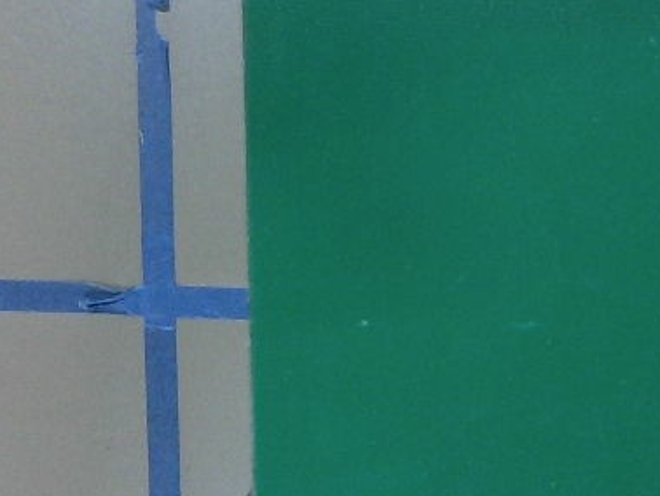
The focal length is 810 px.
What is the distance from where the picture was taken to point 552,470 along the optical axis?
7.05 inches

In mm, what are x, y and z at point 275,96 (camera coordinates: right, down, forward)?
(-11, -32, 175)

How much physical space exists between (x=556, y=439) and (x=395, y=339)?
0.043 metres

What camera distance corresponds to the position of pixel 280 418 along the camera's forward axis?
0.184 meters

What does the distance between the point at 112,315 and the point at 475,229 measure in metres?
0.134

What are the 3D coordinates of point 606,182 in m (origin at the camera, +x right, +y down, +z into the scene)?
(0.059, -0.014, 0.170)

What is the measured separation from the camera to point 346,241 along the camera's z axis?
177mm

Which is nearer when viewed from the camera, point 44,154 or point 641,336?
point 641,336

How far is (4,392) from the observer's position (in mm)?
270

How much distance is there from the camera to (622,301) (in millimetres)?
172

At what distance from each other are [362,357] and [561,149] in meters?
0.063

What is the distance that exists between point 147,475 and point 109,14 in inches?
5.64

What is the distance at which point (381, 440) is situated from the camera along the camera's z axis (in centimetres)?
18.2

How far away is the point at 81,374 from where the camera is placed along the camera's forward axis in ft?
0.872

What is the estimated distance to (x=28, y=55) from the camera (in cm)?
25.4

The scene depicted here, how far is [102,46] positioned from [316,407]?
0.440 ft

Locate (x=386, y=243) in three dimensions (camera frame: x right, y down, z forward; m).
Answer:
(0.012, -0.001, 0.176)

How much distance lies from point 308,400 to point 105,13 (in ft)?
0.452

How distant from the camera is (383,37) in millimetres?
171

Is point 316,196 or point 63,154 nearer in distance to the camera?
point 316,196
